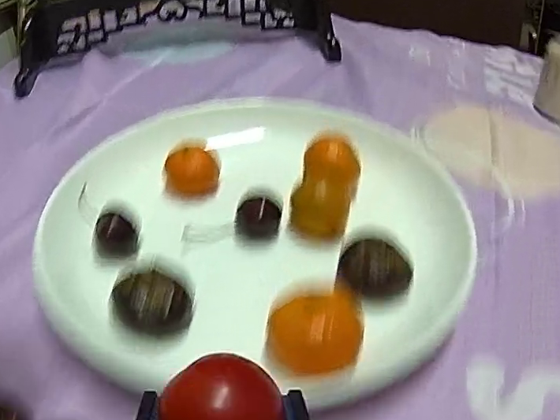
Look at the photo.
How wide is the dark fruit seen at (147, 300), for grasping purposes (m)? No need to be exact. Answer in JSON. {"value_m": 0.04}
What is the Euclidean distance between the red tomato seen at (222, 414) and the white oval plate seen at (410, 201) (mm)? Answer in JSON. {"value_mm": 244}
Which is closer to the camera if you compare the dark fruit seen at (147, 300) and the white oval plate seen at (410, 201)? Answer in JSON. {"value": "dark fruit"}
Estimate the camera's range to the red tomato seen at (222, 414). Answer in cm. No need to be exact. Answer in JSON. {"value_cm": 10}
